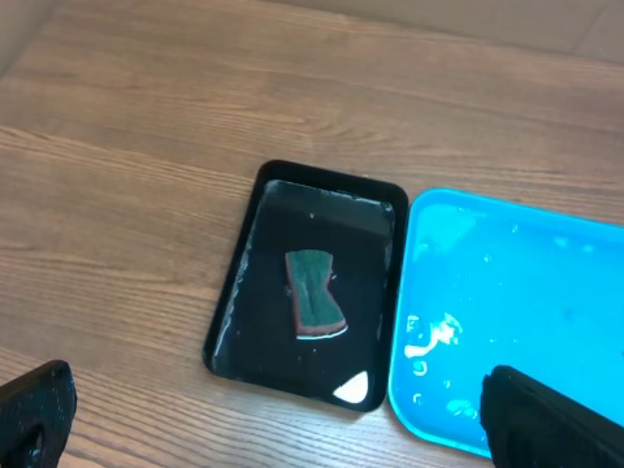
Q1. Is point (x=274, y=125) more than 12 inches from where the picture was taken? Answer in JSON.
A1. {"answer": true}

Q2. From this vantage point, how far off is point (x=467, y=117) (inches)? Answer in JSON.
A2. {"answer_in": 25.3}

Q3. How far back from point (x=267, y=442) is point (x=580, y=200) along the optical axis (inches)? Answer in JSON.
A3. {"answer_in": 7.0}

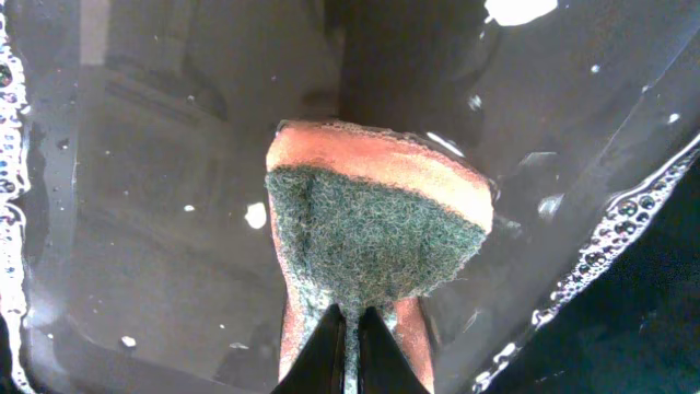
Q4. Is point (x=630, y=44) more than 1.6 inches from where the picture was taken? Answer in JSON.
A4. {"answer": true}

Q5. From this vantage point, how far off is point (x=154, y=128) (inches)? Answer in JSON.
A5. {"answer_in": 3.8}

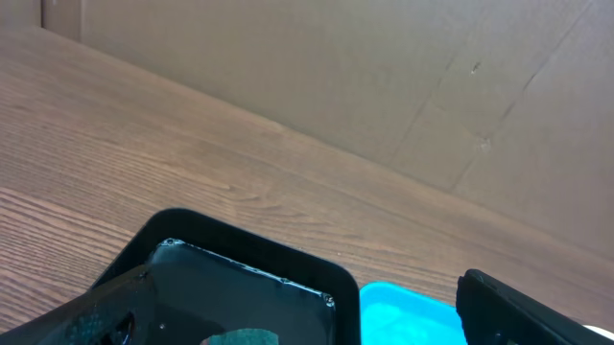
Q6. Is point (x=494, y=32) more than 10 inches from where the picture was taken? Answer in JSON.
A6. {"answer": true}

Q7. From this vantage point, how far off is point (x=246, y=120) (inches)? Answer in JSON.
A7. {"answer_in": 22.1}

